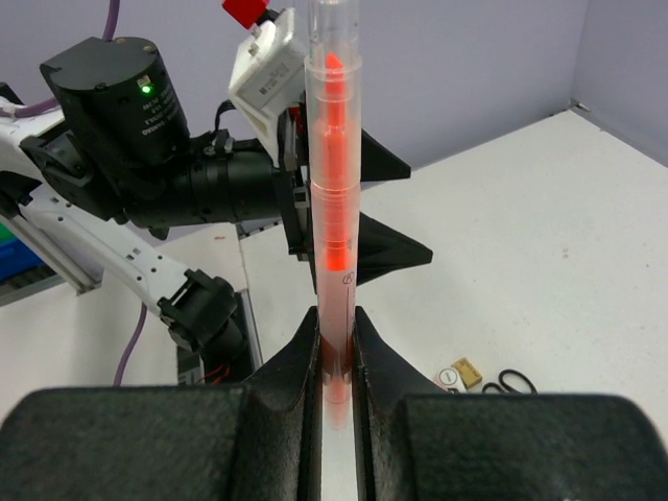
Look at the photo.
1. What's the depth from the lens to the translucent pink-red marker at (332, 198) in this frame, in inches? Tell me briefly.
3.2 in.
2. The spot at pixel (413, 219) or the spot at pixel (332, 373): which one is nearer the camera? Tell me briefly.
That would be the spot at pixel (332, 373).
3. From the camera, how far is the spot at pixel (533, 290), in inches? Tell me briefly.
Roughly 21.9 in.
